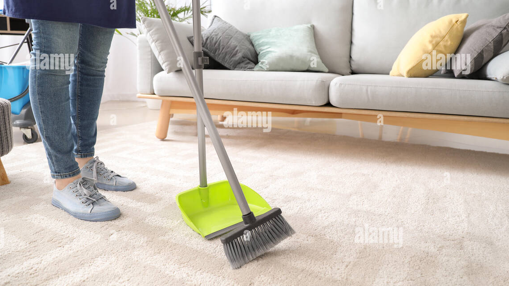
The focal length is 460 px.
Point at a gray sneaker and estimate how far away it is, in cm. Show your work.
Location: (84, 201)
Opposite edges: (52, 190), (120, 215)
Size in the image = sqrt((120 - 52)^2 + (215 - 190)^2) = 72 px
Physical size ≈ 22.1 cm
Depth = focal length * physical size / size in the image = 460 * 22.1 / 72 = 141.2 cm
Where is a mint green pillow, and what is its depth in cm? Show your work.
Location: (287, 49)
Opposite edges: (251, 42), (319, 54)
Size in the image = sqrt((319 - 251)^2 + (54 - 42)^2) = 69 px
Physical size ≈ 35.7 cm
Depth = focal length * physical size / size in the image = 460 * 35.7 / 69 = 238.0 cm
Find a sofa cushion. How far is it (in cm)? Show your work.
Location: (252, 86)
Opposite edges: (153, 82), (326, 87)
Size in the image = sqrt((326 - 153)^2 + (87 - 82)^2) = 173 px
Physical size ≈ 81.7 cm
Depth = focal length * physical size / size in the image = 460 * 81.7 / 173 = 217.2 cm
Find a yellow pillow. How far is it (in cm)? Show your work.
Location: (430, 43)
Opposite edges: (390, 75), (467, 14)
Size in the image = sqrt((467 - 390)^2 + (75 - 14)^2) = 98 px
Physical size ≈ 43.6 cm
Depth = focal length * physical size / size in the image = 460 * 43.6 / 98 = 204.7 cm
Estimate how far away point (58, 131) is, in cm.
137.9
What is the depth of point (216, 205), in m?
1.44
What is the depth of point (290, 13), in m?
2.64
